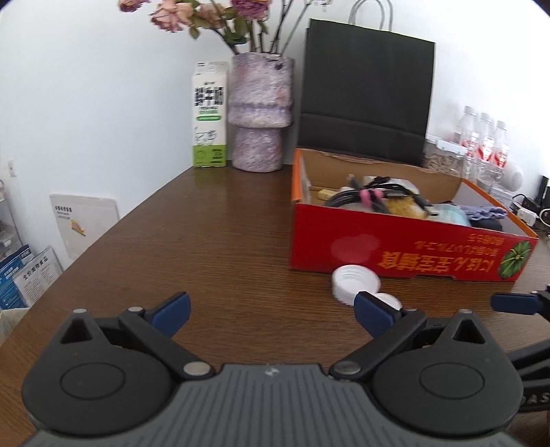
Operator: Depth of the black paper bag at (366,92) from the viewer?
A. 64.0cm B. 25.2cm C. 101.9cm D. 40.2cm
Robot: D
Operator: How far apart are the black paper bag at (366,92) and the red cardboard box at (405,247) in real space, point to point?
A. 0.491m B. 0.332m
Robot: B
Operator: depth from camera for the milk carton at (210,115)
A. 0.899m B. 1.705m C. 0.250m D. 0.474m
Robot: D
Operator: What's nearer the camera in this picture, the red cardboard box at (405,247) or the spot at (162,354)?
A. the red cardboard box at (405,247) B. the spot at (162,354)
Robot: B
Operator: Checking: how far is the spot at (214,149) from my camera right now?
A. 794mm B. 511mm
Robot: B
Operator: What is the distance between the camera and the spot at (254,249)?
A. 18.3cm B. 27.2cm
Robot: B
